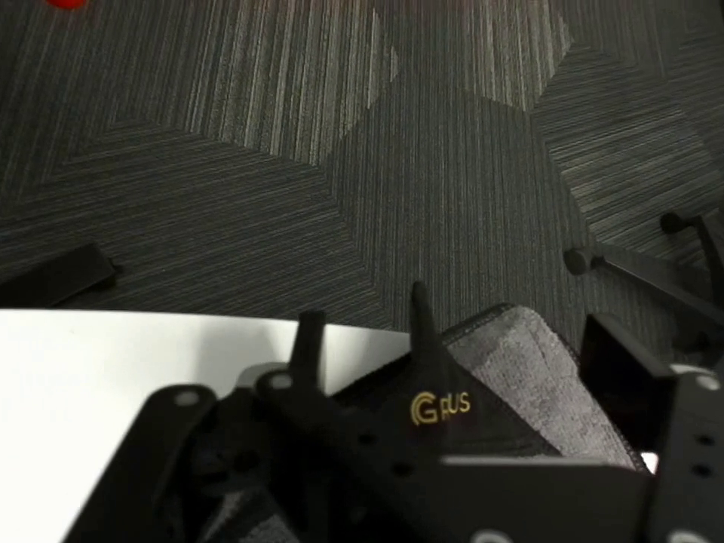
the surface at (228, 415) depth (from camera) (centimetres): 11
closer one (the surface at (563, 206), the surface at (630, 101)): surface at (563, 206)
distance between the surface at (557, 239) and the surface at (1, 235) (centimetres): 104
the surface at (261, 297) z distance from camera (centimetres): 92
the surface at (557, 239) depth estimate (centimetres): 121
